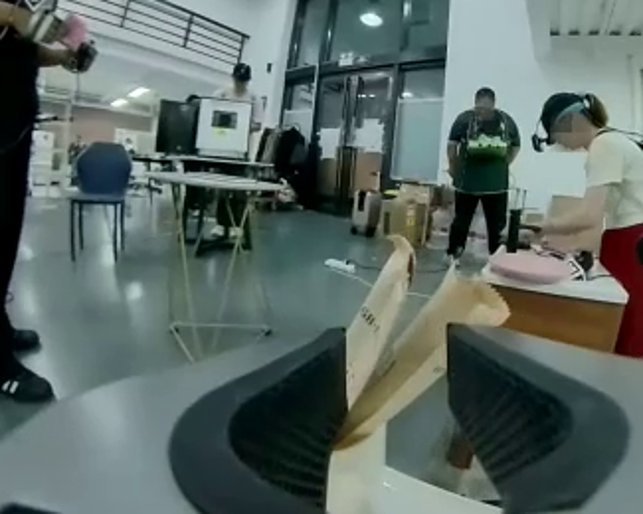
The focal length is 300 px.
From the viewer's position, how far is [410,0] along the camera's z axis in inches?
130.07

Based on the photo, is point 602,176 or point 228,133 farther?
point 228,133

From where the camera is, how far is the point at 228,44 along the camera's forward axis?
5.082 metres

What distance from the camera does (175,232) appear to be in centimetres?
301.8

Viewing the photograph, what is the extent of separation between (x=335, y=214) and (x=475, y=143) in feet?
10.113

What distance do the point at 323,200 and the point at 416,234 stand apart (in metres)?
2.238

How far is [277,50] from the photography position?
4.741 m

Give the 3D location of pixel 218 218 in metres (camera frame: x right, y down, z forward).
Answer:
(-1.039, -0.358, 3.021)

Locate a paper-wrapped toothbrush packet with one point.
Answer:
(424, 341)

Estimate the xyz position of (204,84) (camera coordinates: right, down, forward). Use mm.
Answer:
(-2422, -3179, 5135)

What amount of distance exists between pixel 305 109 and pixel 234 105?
10.321 feet

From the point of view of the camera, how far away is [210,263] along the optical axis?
7.303 ft

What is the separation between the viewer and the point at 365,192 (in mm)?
3407

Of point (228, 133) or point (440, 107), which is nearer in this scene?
point (228, 133)

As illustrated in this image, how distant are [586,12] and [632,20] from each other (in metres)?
0.518

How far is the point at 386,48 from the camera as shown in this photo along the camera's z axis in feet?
12.312

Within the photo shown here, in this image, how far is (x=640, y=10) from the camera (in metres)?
1.059

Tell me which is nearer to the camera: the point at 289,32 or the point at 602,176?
the point at 602,176
